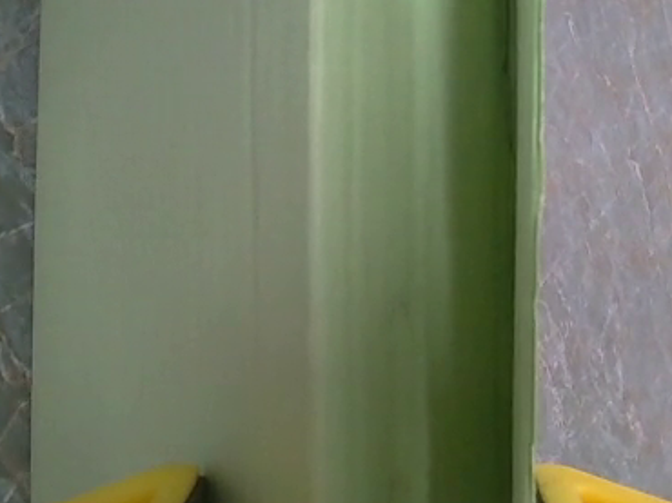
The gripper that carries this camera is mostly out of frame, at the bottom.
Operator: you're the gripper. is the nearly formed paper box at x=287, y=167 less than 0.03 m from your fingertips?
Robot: No.
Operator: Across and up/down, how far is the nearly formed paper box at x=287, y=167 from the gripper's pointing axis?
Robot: 0.009 m left, 0.043 m up.
